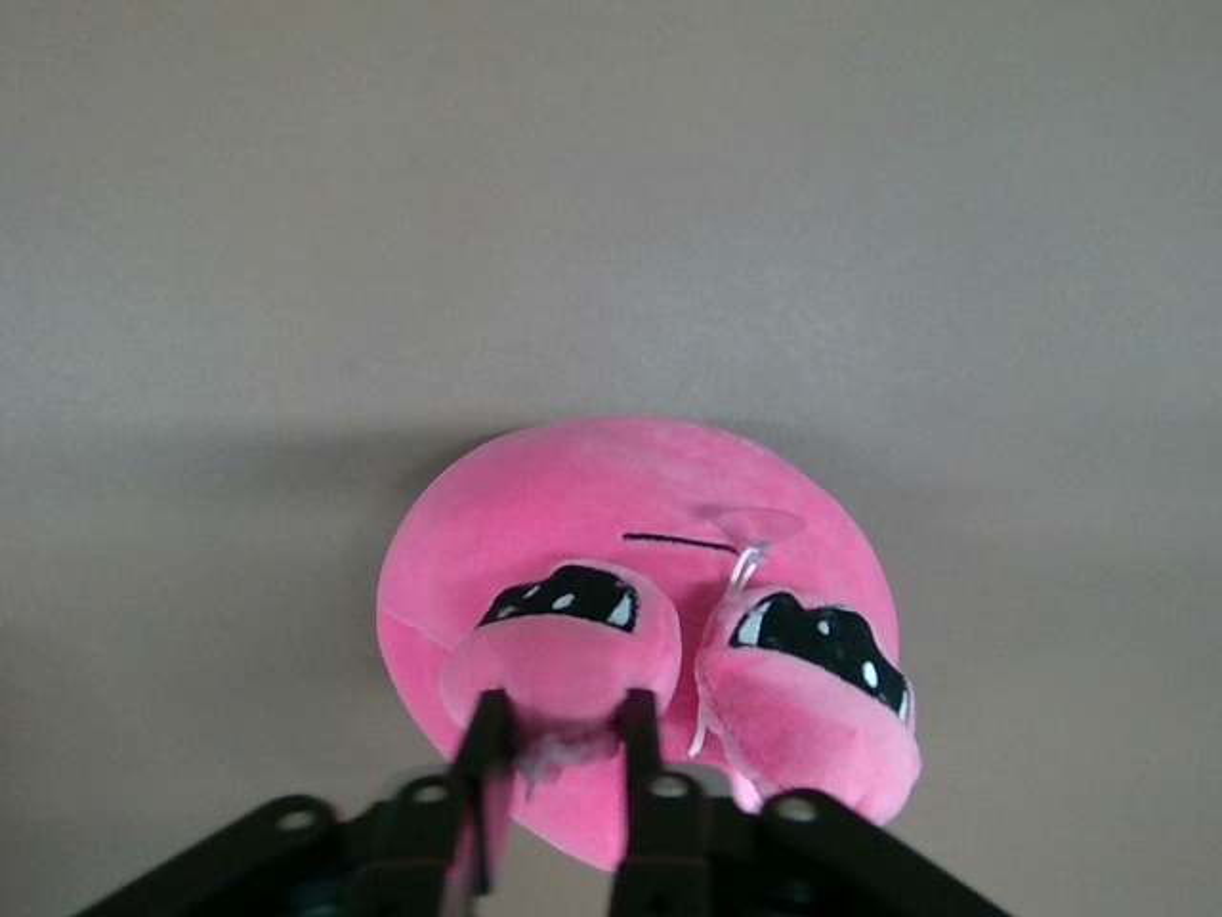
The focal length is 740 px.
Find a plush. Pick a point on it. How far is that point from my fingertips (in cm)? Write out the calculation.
Where the fingertips would meet: at (566, 730), depth ≈ 16.4 cm
Plush: at (524, 610), depth ≈ 17.5 cm
Forward = object depth − fingertip depth = 17.5 − 16.4 = 1.1 cm
Right of the fingertips ≈ -1.1 cm
Down from the fingertips ≈ -2.5 cm
Total distance = √(forward² + right² + down²) = √(1.1² + (-1.1)² + (-2.5)²) = 2.9 cm
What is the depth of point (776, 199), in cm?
32.8
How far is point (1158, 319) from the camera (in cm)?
33.5
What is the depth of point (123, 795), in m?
0.35
